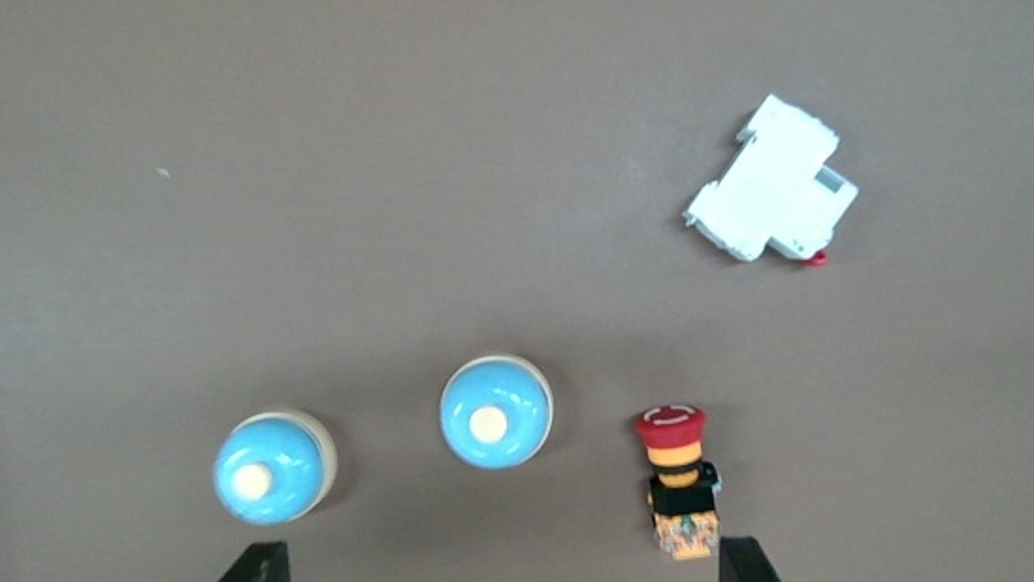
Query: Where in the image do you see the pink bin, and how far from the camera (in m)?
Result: not visible
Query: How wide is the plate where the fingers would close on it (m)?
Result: not in view
Query: Locate the white breaker with one point.
Result: 773,179
